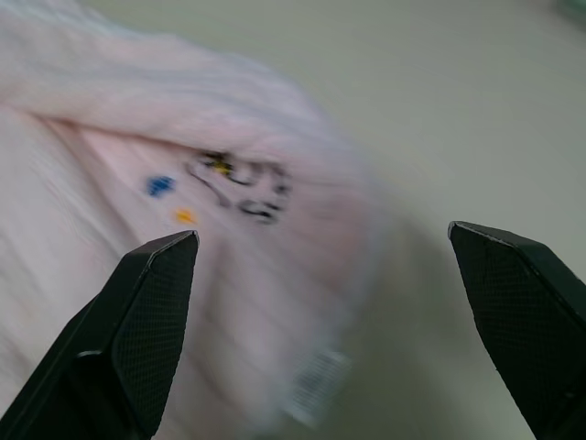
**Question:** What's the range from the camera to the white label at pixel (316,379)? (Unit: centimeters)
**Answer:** ~10.6cm.

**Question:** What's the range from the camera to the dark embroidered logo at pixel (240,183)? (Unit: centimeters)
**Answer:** ~14.7cm.

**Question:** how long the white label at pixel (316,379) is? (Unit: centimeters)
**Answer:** ~2.2cm.

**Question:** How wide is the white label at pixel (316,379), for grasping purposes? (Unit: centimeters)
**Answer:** ~1.1cm.

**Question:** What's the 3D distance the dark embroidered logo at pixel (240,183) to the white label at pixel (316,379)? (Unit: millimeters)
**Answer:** ~79mm.

